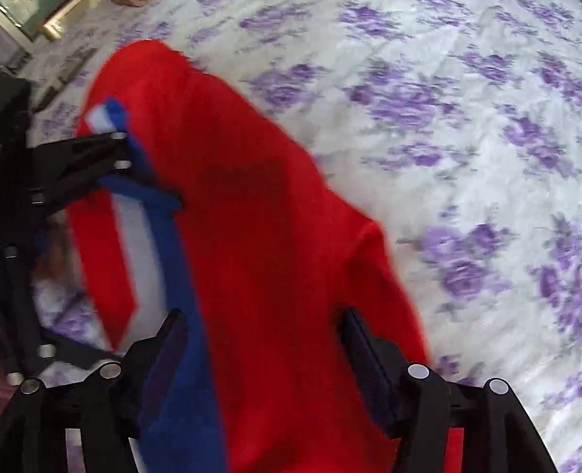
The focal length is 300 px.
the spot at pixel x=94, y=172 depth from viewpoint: 15cm
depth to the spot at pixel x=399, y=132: 19cm
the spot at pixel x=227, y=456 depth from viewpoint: 13cm
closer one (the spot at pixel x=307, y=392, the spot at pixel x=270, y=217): the spot at pixel x=307, y=392
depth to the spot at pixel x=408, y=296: 15cm
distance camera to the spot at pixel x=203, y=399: 14cm
